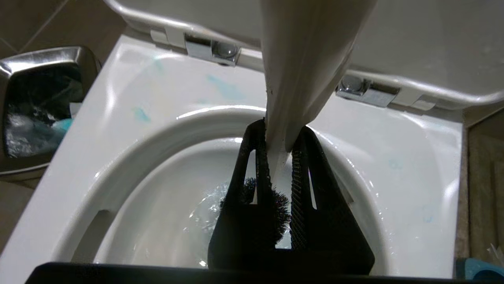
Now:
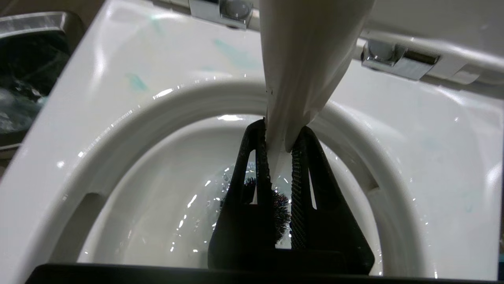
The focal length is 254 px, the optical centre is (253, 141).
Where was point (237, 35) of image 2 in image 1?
[228, 71]
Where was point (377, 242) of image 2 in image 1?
hidden
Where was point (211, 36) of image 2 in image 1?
[205, 73]
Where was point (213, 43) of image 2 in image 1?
[207, 78]
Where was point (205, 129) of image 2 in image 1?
[202, 151]
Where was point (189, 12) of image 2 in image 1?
[186, 52]
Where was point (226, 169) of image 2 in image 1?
[221, 184]
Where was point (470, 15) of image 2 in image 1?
[417, 58]
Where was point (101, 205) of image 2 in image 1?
[111, 220]
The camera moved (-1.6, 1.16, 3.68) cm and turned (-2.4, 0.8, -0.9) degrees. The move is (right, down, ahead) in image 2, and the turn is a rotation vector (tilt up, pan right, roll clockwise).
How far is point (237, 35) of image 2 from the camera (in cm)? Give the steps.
Same point in image 1: (228, 71)
Lens distortion: small
Corrected for the turn = (228, 71) rotated by (2.4, -0.8, 0.9) degrees = (225, 59)
Disparity in y = 59 - 35 = 24 px
Pixels from centre = 59 - 141 = -82 px
Depth = (focal length * move down - pixels from centre * move ahead) / disparity = (254 * 1.16 - (-82) * 3.68) / 24 = (294.64 - (-301.76)) / 24 = 596.4 / 24 = 24.8 cm
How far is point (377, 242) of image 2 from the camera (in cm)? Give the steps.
Same point in image 1: hidden, so can't triangulate
Estimated depth ~ 24.8 cm
